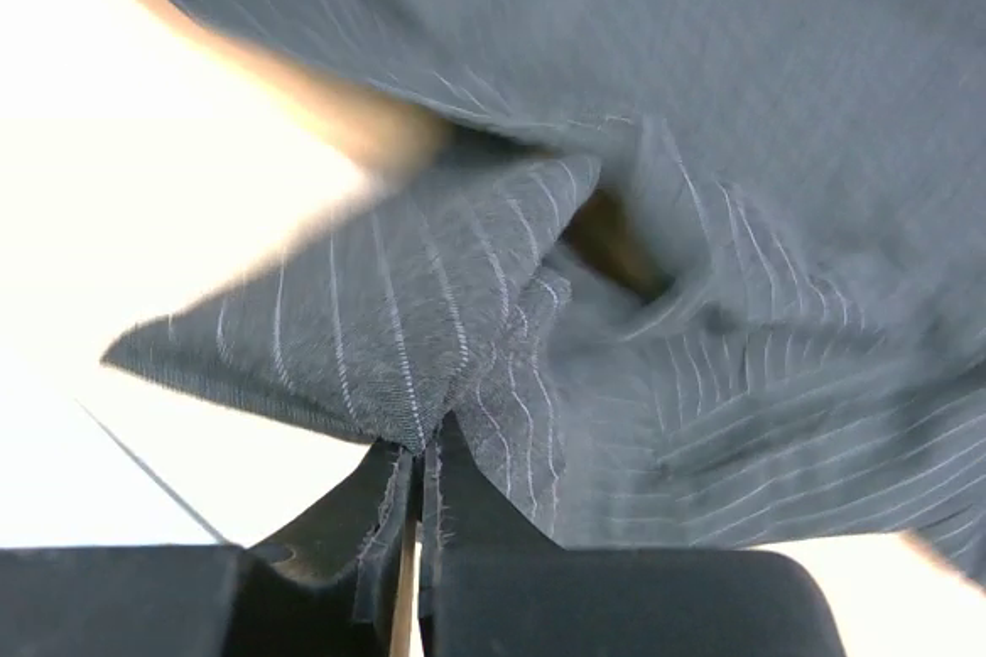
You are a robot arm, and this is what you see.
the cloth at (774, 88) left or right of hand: right
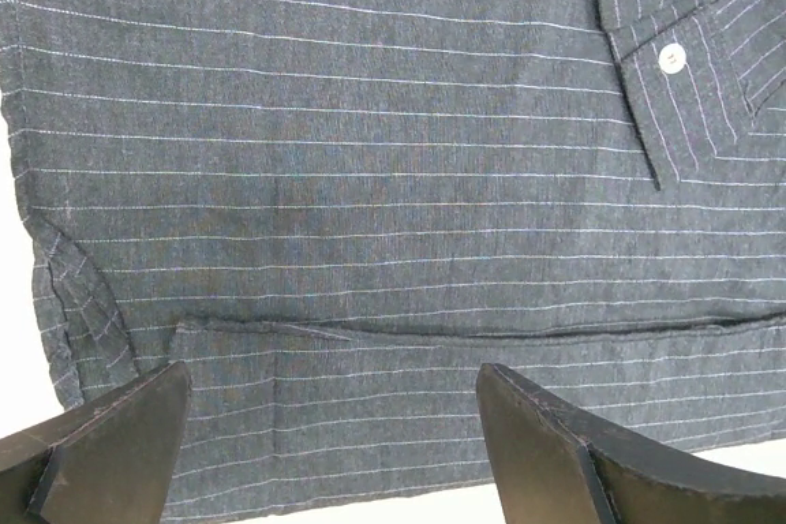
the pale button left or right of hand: right
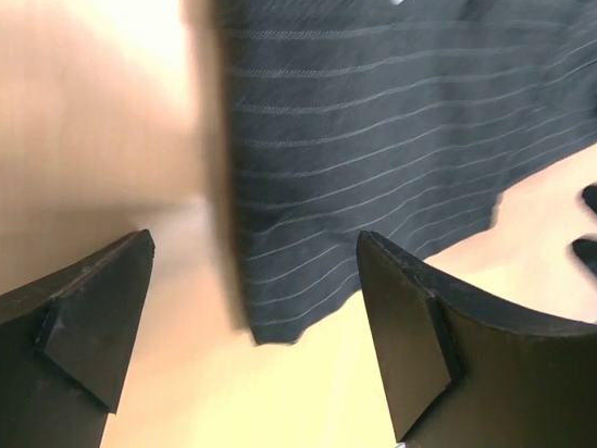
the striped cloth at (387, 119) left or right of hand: right
